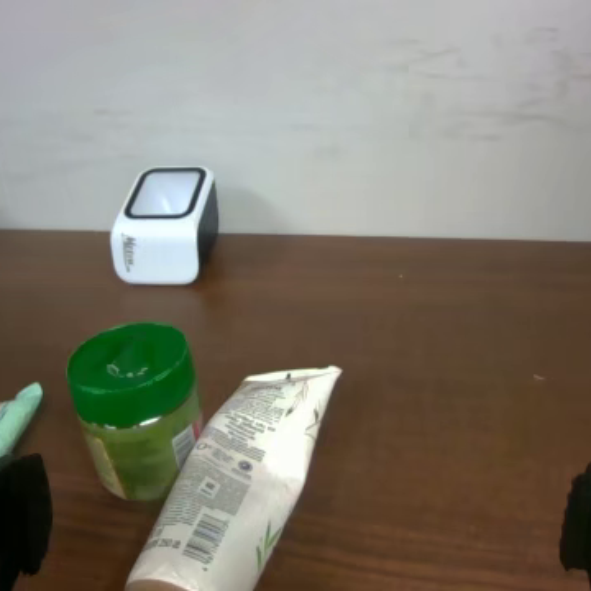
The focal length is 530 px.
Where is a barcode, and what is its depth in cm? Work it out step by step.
Position in the image: (210, 527)
Edges: (195, 558), (215, 519)
Size in the image = sqrt((215 - 195)^2 + (558 - 519)^2) = 44 px
Real size ≈ 2.0 cm
Distance = focal length * real size / size in the image = 530 * 2.0 / 44 = 24.1 cm
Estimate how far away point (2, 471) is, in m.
0.09
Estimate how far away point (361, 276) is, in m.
0.54
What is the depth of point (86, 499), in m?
0.31
